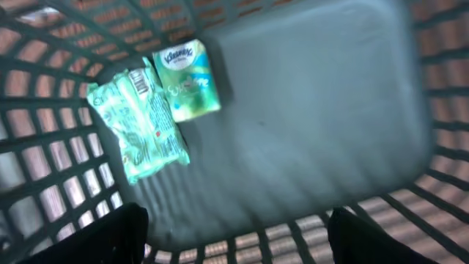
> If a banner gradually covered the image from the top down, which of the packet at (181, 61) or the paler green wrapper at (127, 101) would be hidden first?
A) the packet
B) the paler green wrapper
A
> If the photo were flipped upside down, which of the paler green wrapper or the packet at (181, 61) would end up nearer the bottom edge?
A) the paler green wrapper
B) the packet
B
